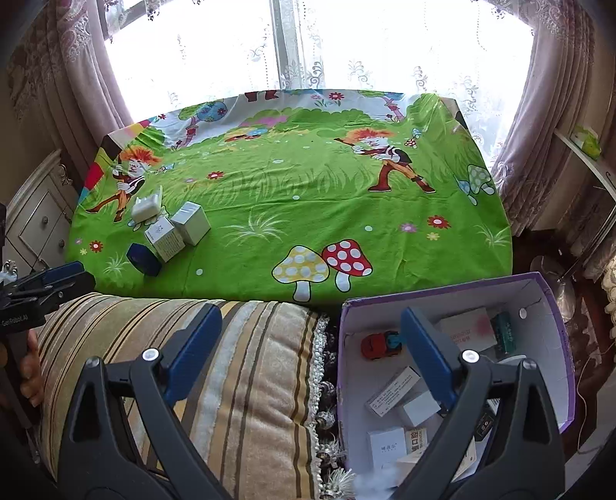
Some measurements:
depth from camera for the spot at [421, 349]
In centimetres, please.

8.4

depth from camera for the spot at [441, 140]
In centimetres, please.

40.0

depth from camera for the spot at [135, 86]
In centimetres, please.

56.6

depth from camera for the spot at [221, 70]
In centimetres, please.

61.0

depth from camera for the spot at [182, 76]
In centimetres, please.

58.4

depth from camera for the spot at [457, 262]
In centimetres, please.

25.6

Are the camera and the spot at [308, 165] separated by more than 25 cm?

yep

